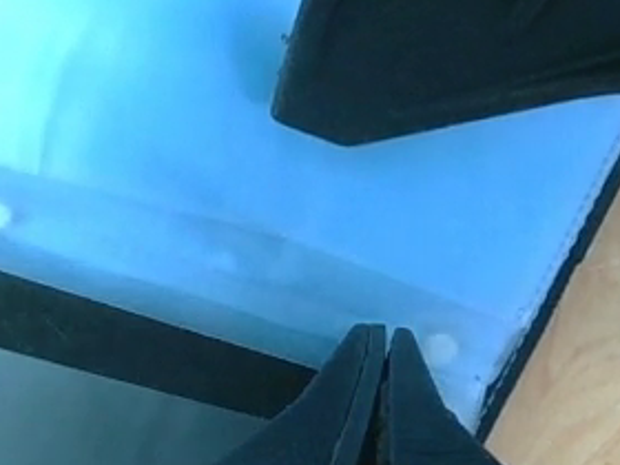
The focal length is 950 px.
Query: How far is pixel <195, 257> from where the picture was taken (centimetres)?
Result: 14.8 centimetres
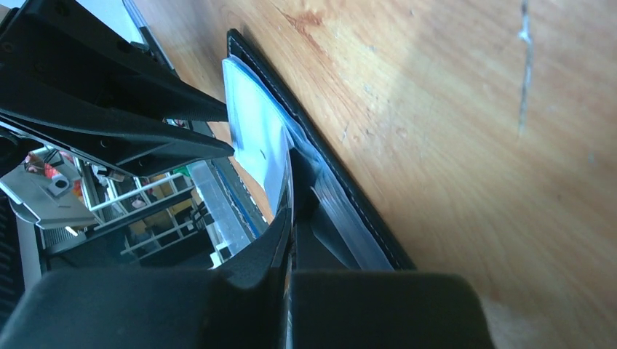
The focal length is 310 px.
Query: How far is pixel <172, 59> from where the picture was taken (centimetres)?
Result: 39.3 centimetres
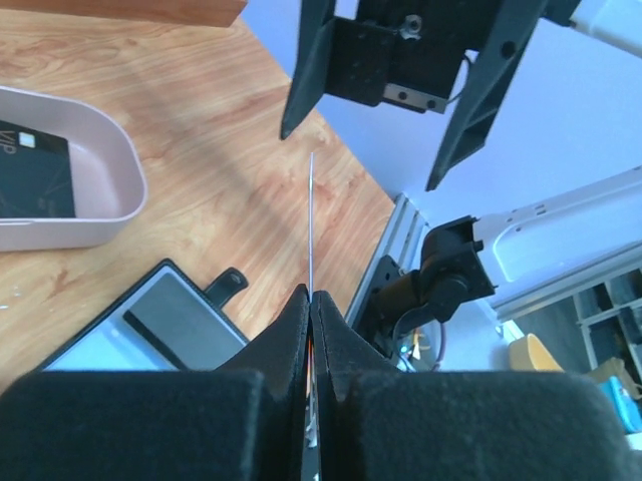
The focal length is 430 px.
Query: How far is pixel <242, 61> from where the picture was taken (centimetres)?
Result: 60.3 centimetres
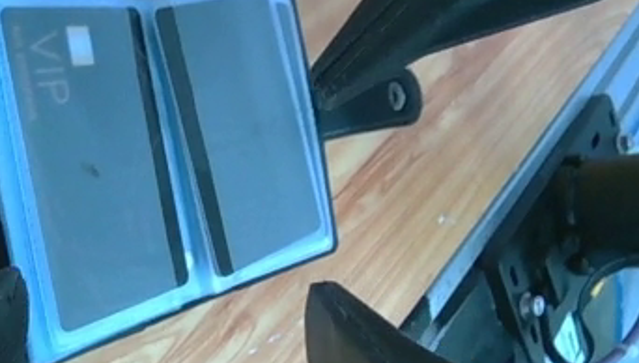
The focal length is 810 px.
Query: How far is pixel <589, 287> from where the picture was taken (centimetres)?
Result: 47.6 centimetres
